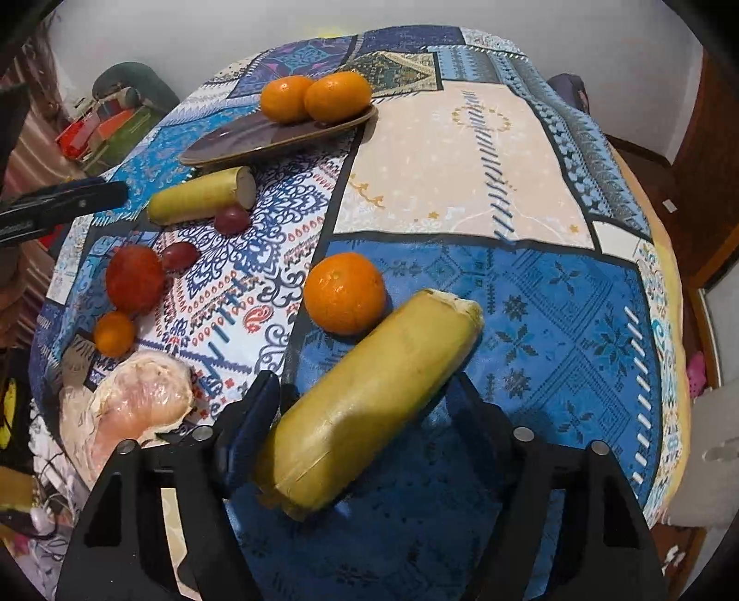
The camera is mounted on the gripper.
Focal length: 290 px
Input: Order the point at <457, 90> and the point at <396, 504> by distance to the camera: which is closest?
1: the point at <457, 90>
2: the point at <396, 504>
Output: 2
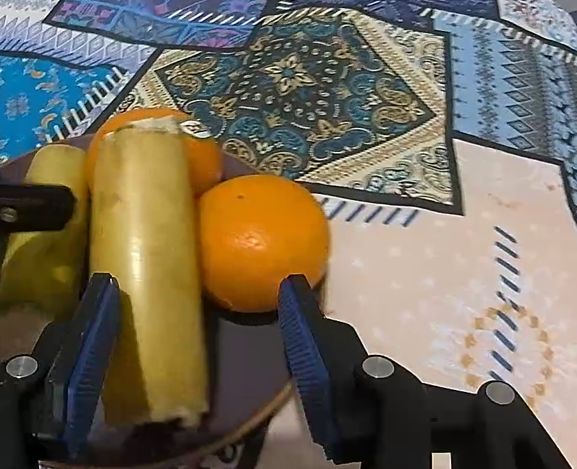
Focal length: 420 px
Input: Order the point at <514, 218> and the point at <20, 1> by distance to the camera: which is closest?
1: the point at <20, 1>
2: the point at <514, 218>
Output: 2
